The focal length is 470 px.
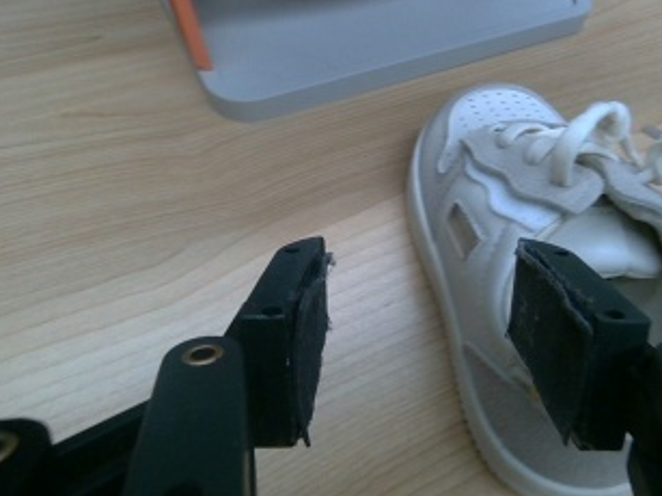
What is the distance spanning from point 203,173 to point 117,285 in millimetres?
61

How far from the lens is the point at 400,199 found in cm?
20.6

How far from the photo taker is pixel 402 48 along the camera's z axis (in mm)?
252

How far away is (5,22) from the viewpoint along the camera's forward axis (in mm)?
271

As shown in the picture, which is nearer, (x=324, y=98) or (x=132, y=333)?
(x=132, y=333)

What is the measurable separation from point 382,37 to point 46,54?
0.580 feet

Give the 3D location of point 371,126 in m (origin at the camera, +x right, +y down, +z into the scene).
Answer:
(0.021, -0.060, 0.231)

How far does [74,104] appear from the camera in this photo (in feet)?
0.78

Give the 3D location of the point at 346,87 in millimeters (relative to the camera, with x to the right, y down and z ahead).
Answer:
(8, -82, 238)

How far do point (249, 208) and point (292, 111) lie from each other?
0.06 meters

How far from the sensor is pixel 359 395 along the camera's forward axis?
6.28 inches

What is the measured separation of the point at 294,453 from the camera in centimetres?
15.0

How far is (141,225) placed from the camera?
0.651 feet

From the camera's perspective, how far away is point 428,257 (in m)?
0.18

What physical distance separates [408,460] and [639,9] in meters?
0.33

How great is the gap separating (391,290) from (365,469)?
0.07m

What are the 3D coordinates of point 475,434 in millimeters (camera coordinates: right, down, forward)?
(46, 60, 146)

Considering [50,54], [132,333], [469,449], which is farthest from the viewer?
[50,54]

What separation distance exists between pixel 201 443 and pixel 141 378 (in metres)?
0.12

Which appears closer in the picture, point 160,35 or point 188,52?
point 188,52

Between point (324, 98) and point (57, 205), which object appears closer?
point (57, 205)

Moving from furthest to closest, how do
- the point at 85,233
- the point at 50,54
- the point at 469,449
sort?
the point at 50,54 → the point at 85,233 → the point at 469,449

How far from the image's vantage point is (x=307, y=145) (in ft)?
0.73
